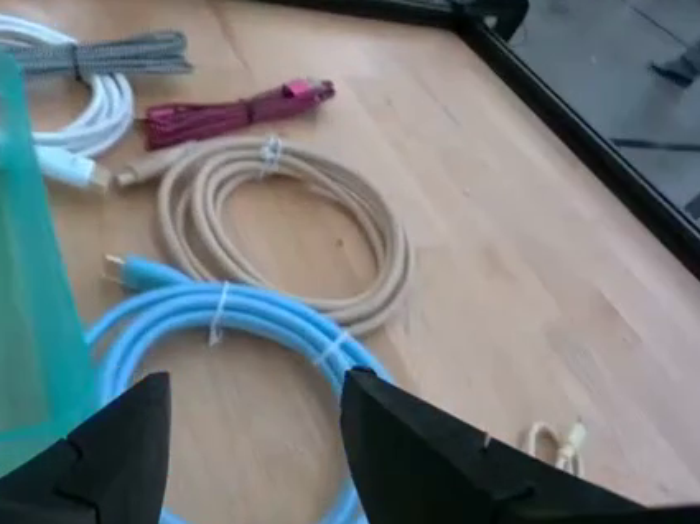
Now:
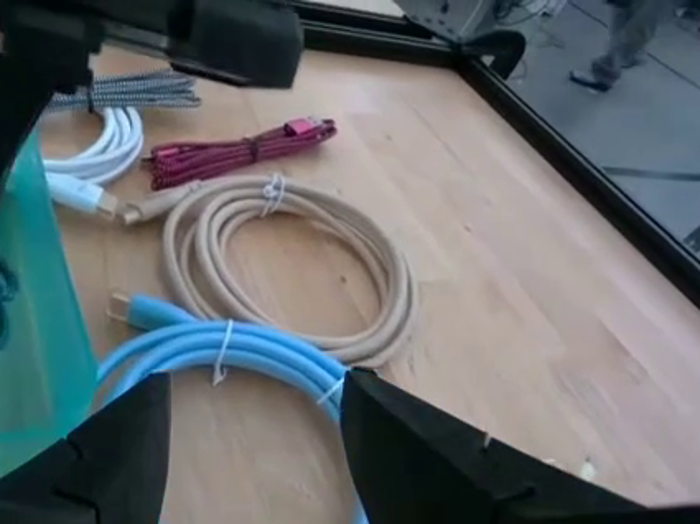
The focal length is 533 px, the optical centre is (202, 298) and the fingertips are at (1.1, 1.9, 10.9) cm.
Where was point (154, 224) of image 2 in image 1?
[148, 186]
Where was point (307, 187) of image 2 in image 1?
[304, 149]
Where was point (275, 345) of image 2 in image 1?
[272, 307]
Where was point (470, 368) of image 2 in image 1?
[465, 332]
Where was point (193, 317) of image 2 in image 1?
[188, 278]
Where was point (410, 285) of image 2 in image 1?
[407, 250]
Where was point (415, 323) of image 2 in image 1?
[411, 287]
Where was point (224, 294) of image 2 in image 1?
[220, 255]
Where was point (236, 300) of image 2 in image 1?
[232, 262]
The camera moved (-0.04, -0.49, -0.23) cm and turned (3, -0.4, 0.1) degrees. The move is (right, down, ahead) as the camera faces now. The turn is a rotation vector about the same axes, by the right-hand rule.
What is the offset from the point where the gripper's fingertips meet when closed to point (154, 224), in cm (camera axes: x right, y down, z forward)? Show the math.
In image 1: (148, 186)
Lens distortion: small
Without the rotation = (148, 186) rotated by (-3, 0.4, -0.1) degrees = (152, 215)
Parallax in y = 215 - 224 = -9 px, too small to triangulate
Depth: about 31.0 cm
Right of the camera = (x - centre x) * depth / focal length = (154 - 202) * 31.0 / 533 = -2.8 cm
Down from the camera = (y - centre y) * depth / focal length = (224 - 298) * 31.0 / 533 = -4.3 cm
Offset = (right, down, depth) - fingertips = (-2.8, -4.3, 31.0) - (1.1, 1.9, 10.9) = (-3.9, -6.2, 20.1) cm
Is that point where the fingertips would close? no
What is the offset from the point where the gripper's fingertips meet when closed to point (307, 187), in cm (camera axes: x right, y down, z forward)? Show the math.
In image 1: (304, 149)
Lens distortion: small
Without the rotation = (304, 149) rotated by (-3, 0.4, -0.1) degrees = (306, 178)
Parallax in y = 178 - 187 = -9 px, too small to triangulate
Depth: about 33.3 cm
Right of the camera = (x - centre x) * depth / focal length = (307 - 202) * 33.3 / 533 = 6.6 cm
Down from the camera = (y - centre y) * depth / focal length = (187 - 298) * 33.3 / 533 = -6.9 cm
Offset = (right, down, depth) - fingertips = (6.6, -6.9, 33.3) - (1.1, 1.9, 10.9) = (5.5, -8.8, 22.4) cm
Is that point where the fingertips would close? no
